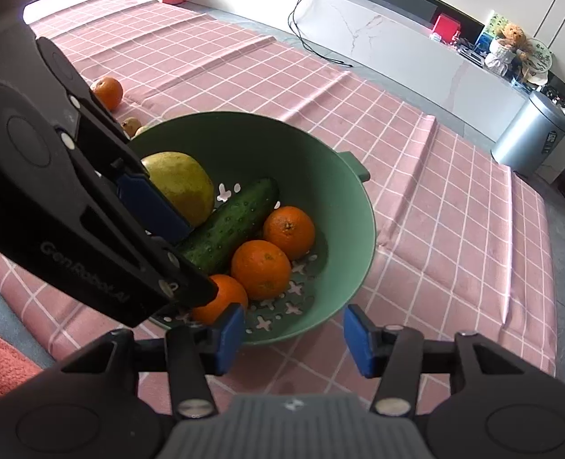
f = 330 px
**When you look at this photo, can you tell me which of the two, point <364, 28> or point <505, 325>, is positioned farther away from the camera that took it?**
point <364, 28>

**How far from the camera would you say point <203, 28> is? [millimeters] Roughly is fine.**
557 mm

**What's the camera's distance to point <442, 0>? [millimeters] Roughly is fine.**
1301 mm

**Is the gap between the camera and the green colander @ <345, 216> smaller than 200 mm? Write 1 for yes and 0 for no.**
0

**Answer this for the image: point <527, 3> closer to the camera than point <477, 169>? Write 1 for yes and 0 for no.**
0

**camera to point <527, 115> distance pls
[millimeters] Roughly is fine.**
1113 mm

